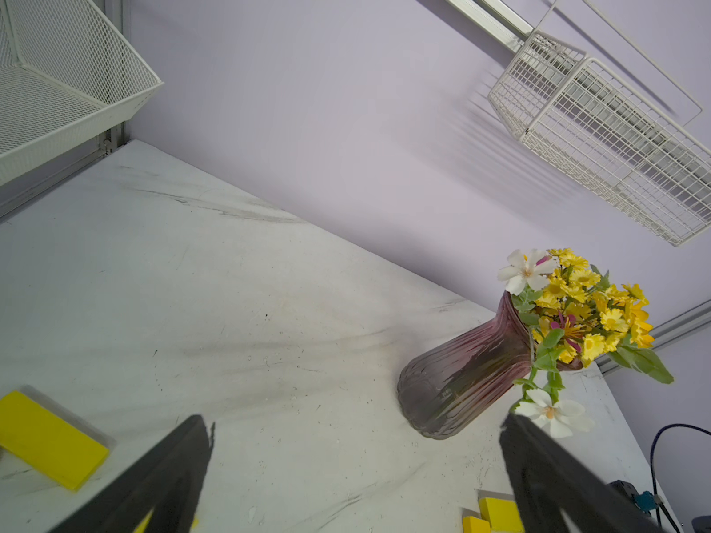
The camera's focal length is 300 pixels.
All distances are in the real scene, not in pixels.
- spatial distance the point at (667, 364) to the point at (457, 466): 27 inches.
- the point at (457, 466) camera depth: 16 inches.
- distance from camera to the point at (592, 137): 18 inches.
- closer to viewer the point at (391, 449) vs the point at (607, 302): The point at (607, 302).
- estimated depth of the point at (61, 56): 12 inches.
